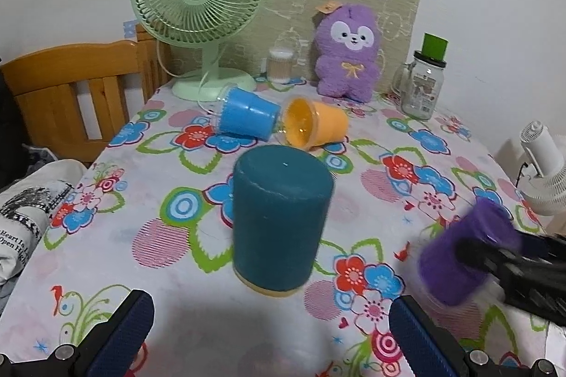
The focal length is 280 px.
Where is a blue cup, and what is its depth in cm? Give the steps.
Position in the image: (246, 114)
Endpoints: (221, 108), (276, 125)
Apparent size = √((276 − 221)² + (125 − 108)²) = 58 px
Actual size ≈ 7.6 cm
Distance = focal length × actual size ÷ apparent size = 280 × 7.6 ÷ 58 = 36.7 cm
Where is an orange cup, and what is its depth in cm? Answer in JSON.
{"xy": [313, 123], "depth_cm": 34.0}
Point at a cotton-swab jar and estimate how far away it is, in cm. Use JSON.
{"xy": [279, 66], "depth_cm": 55.7}
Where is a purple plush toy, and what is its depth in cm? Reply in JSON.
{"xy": [348, 56], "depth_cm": 48.4}
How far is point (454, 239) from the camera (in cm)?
16.5
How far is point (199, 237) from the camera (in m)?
0.259
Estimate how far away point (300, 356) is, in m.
0.185
